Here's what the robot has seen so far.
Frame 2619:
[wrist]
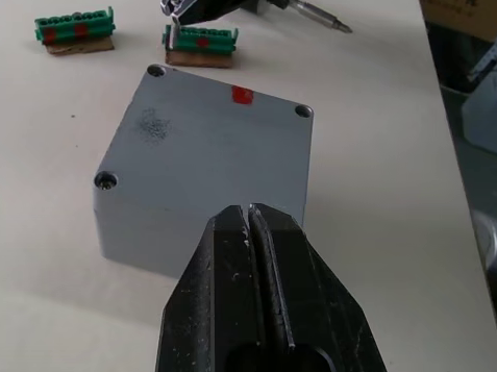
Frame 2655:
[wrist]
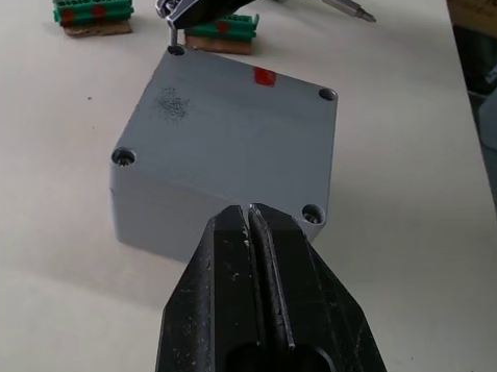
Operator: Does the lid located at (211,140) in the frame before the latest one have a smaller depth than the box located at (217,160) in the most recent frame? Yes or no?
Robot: no
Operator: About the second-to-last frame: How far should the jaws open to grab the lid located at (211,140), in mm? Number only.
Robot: 78
